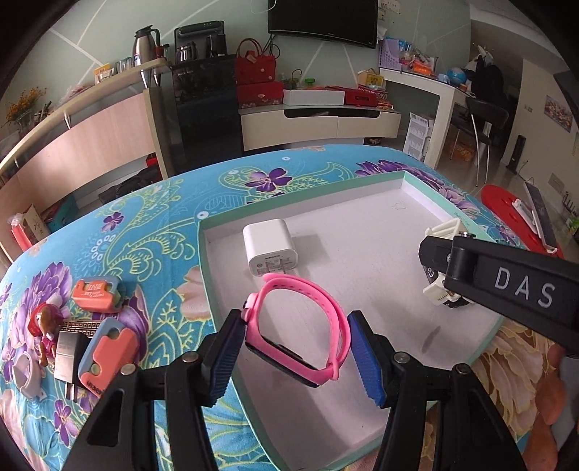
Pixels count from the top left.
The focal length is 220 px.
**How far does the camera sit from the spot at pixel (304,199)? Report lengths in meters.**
0.247

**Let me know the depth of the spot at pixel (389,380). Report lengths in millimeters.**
65

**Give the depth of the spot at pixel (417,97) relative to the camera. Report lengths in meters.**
1.623

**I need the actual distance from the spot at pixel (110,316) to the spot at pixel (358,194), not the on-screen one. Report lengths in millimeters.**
327

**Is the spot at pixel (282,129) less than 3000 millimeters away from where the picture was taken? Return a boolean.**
true

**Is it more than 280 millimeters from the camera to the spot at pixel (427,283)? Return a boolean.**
false

